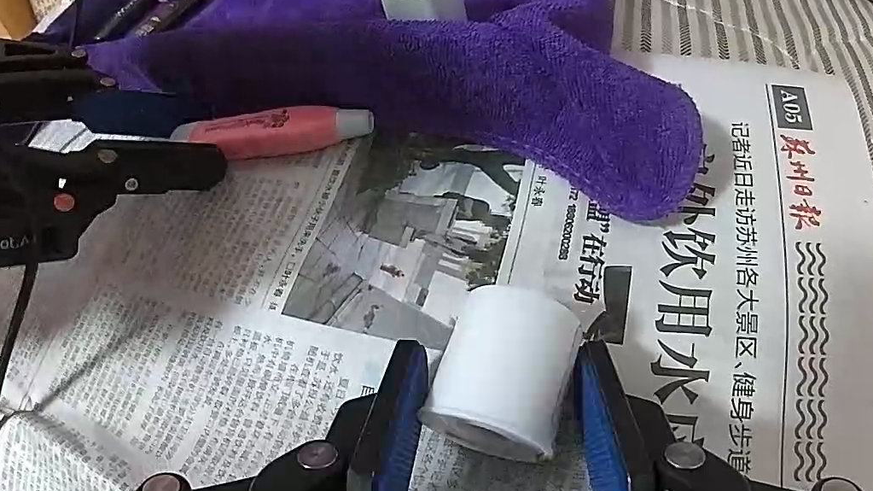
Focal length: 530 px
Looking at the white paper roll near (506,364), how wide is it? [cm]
2.6 cm, roughly.
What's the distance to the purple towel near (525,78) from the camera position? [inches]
The camera is 5.7 in from the purple towel near (525,78).
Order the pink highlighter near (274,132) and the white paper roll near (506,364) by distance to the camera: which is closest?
the white paper roll
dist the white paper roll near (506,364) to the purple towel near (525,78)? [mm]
~82 mm
